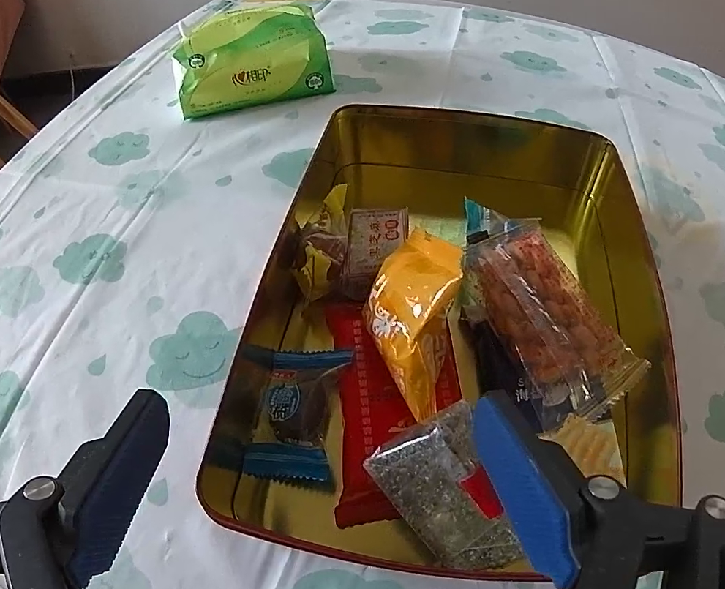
The scene depth at the green tissue pack at pixel x=249, y=59 is 32.2cm.
The scene depth at the red packet at pixel x=366, y=400 is 18.8cm.
The scene depth at the gold tin at pixel x=470, y=129 is 25.5cm.
The scene depth at the point at x=342, y=407 is 18.9cm.
The scene depth at the blue-wrapped cookie at pixel x=293, y=406 is 17.8cm.
The scene depth at the orange pouch at pixel x=414, y=311 is 16.8cm.
The seed bar at pixel x=440, y=480 appears at a camera distance of 13.8cm.
